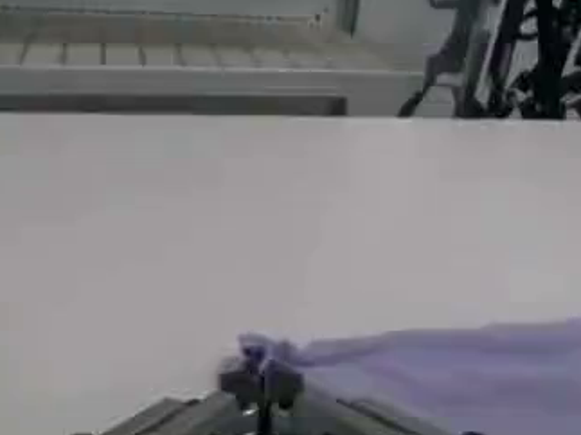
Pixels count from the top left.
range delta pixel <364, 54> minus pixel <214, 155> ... 24.8 in.
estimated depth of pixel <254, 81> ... 34.8 in.
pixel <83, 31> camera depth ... 38.8 in.
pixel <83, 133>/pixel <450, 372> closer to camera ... Pixel <450, 372>.
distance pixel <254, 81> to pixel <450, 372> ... 27.4 in.
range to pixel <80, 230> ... 12.2 in.
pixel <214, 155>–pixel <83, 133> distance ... 4.0 in.
